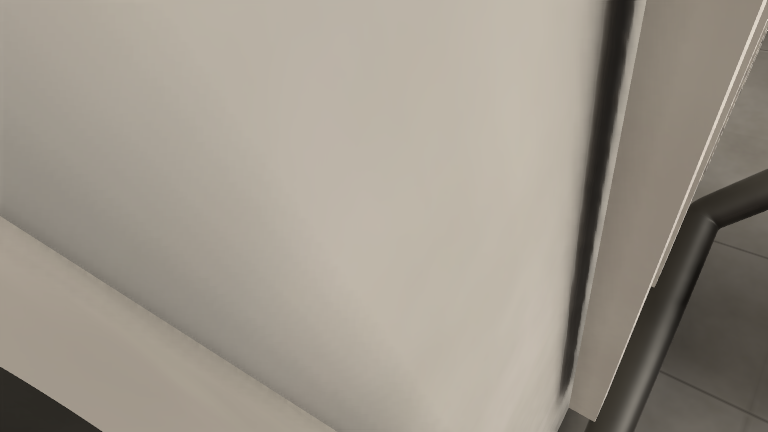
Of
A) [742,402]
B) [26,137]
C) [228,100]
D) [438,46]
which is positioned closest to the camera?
[26,137]

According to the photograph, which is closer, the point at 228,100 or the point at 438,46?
the point at 228,100

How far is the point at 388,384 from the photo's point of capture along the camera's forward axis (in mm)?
203

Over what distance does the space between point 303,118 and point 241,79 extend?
20 millimetres

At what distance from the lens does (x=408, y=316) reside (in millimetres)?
194

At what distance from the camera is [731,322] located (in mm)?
1238

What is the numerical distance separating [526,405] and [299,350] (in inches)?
20.21

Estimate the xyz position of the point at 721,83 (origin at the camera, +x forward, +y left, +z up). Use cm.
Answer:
(25.9, -18.8, 7.4)

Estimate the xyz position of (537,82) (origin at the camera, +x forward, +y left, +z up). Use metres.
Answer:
(0.219, -0.072, 0.063)

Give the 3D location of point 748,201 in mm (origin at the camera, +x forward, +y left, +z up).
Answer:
(1097, -860, 34)

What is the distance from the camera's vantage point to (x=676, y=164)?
0.319 meters

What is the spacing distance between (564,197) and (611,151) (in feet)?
0.409

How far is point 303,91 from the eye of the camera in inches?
4.13

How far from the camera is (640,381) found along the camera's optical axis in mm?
1040

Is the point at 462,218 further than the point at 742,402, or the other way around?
the point at 742,402

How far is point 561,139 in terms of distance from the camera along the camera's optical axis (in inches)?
11.21

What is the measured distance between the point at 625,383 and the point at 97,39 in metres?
1.208

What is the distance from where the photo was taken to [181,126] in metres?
0.084

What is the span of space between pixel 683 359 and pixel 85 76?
4.820ft

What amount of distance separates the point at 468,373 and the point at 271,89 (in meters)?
0.254

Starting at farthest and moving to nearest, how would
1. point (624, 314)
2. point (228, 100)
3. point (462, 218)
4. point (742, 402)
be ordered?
point (742, 402)
point (624, 314)
point (462, 218)
point (228, 100)

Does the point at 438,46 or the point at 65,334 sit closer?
the point at 65,334

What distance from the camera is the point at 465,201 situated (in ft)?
0.656
